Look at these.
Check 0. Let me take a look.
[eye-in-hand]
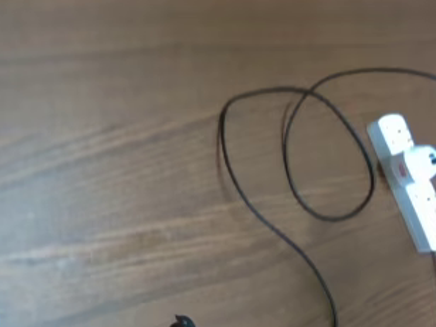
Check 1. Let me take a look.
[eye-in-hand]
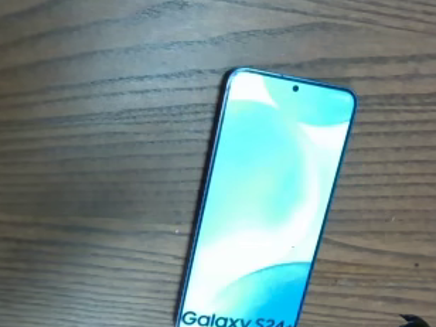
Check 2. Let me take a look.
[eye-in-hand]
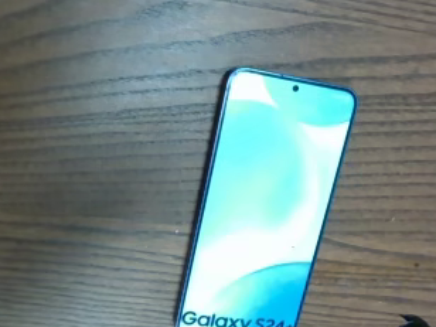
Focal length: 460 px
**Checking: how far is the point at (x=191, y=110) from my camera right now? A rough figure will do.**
25cm

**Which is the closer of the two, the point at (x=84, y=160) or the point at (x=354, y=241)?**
The point at (x=84, y=160)

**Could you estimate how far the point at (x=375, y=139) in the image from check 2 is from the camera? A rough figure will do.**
29cm

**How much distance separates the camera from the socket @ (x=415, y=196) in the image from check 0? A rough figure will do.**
72cm

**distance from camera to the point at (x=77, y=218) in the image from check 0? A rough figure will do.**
47cm

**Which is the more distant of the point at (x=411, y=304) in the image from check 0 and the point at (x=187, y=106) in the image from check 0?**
The point at (x=411, y=304) in the image from check 0

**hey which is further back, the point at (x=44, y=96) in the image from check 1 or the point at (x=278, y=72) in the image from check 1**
The point at (x=278, y=72) in the image from check 1

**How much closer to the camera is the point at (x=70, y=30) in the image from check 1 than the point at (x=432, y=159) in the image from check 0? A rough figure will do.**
48cm

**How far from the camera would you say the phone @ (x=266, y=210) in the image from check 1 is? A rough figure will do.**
27cm

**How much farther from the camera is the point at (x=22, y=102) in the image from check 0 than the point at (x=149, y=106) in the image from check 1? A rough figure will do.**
23cm

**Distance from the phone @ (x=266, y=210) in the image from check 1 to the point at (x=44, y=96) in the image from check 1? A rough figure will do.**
14cm

